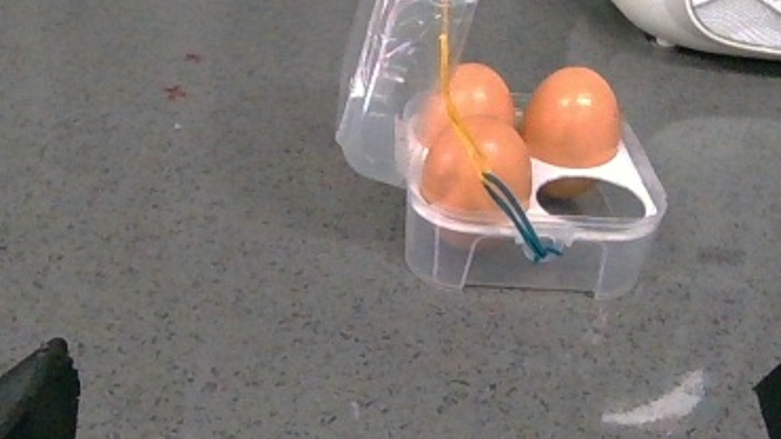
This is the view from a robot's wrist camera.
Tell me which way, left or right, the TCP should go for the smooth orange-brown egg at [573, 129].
right
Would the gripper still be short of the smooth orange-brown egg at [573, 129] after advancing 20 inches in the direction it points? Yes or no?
no
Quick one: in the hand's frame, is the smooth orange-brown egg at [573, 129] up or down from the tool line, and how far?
3.2 inches down
